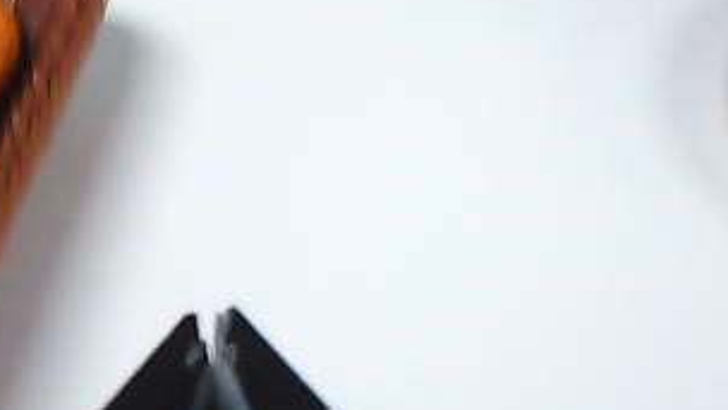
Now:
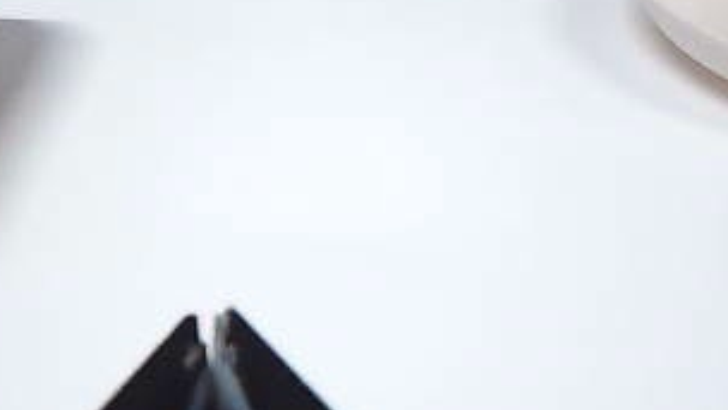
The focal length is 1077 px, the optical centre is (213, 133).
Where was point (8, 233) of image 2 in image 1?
[126, 318]
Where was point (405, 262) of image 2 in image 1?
[506, 405]
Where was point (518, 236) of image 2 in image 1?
[612, 383]
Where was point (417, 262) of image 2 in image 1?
[517, 406]
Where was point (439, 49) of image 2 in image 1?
[538, 114]
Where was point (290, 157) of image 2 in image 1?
[393, 249]
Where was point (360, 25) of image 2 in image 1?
[459, 68]
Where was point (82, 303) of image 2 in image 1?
out of view
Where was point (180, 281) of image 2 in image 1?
hidden
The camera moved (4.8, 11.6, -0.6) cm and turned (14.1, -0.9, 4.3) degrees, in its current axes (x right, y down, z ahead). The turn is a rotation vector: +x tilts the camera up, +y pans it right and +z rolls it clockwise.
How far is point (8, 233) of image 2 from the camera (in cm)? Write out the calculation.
Match in image 1: (126, 318)
Lens distortion: small
Without the rotation = (126, 318) rotated by (-14.1, 0.9, -4.3) degrees = (163, 615)
Shift in y = 615 - 233 = 382 px
Pixels from centre = 615 - 133 = 482 px
Depth = (focal length × move down - pixels from centre × move ahead) / shift = (1077 × 11.6 - 482 × (-0.6)) / 382 = (12493.2 - (-289.2)) / 382 = 12782.4 / 382 = 33.5 cm
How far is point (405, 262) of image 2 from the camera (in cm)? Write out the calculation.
Match in image 1: (506, 405)
Lens distortion: small
Without the rotation = (506, 405) rotated by (-14.1, 0.9, -4.3) degrees = (586, 687)
Shift in y = 687 - 262 = 425 px
Pixels from centre = 687 - 133 = 554 px
Depth = (focal length × move down - pixels from centre × move ahead) / shift = (1077 × 11.6 - 554 × (-0.6)) / 425 = (12493.2 - (-332.4)) / 425 = 12825.6 / 425 = 30.2 cm
